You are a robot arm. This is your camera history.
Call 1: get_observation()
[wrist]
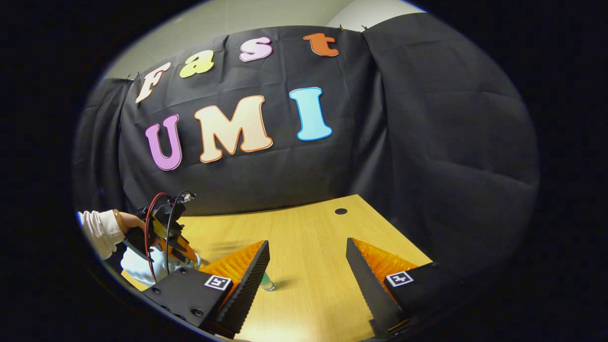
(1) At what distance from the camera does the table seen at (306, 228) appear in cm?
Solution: 57.6
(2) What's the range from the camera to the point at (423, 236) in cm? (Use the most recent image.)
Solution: 59.7
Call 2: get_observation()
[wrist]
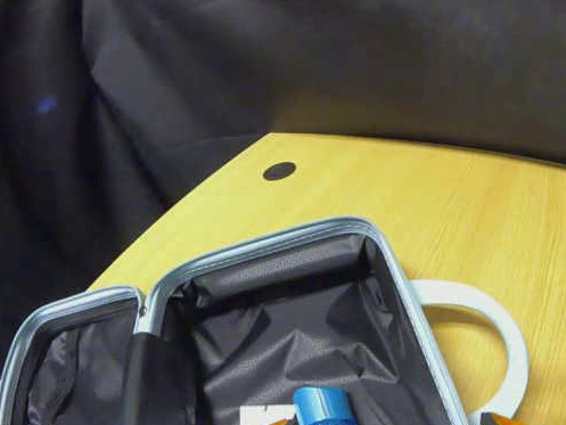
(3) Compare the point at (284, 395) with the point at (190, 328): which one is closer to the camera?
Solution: point at (284, 395)
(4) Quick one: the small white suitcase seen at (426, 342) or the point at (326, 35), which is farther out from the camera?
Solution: point at (326, 35)
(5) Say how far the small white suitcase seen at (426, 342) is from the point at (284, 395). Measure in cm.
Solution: 13.2
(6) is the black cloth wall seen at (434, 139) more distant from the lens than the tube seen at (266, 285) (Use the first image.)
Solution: yep
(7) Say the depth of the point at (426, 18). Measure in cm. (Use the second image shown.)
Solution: 38.2
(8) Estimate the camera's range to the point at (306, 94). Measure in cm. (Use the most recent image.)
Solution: 58.8
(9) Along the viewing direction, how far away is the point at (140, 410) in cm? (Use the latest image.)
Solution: 22.1
